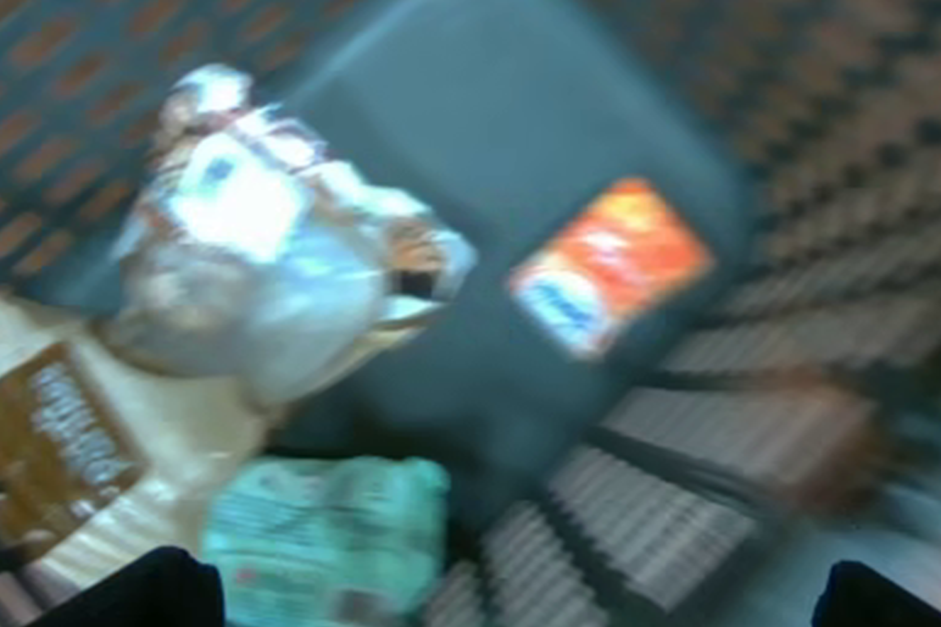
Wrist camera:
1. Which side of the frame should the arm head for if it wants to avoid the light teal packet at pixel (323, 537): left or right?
right
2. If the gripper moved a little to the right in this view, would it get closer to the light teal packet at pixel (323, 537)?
no
